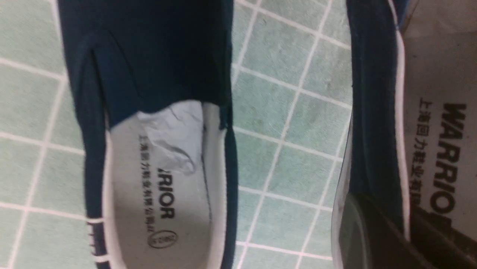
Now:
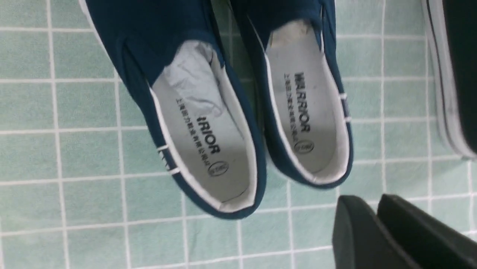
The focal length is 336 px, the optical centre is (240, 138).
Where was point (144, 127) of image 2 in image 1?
[81, 153]
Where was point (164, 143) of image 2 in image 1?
[100, 215]
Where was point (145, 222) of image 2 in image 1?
out of view
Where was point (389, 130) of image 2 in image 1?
hidden
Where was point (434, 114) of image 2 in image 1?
hidden
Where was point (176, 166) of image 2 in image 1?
[105, 252]
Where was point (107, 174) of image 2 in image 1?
[7, 200]
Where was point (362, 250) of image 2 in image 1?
on the gripper
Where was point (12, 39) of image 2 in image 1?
out of view
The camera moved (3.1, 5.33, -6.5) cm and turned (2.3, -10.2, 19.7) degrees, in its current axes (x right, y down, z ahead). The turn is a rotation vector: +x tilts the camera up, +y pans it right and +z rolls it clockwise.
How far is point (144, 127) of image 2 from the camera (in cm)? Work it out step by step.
In image 1: (81, 153)
Lens distortion: small
Corrected for the turn = (81, 153) rotated by (-2.3, 10.2, -19.7) degrees = (163, 205)
Disparity in y = 205 - 127 = 78 px
Pixels from centre = 205 - 138 = 67 px
Depth = (focal length × move down - pixels from centre × move ahead) / disparity = (336 × 5.33 - 67 × (-6.5)) / 78 = (1790.88 - (-435.5)) / 78 = 2226.38 / 78 = 28.5 cm
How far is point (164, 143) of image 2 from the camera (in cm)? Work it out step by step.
In image 1: (100, 215)
Lens distortion: small
Corrected for the turn = (100, 215) rotated by (-2.3, 10.2, -19.7) degrees = (198, 256)
Disparity in y = 256 - 143 = 113 px
Pixels from centre = 256 - 138 = 118 px
Depth = (focal length × move down - pixels from centre × move ahead) / disparity = (336 × 5.33 - 118 × (-6.5)) / 113 = (1790.88 - (-767)) / 113 = 2557.88 / 113 = 22.6 cm
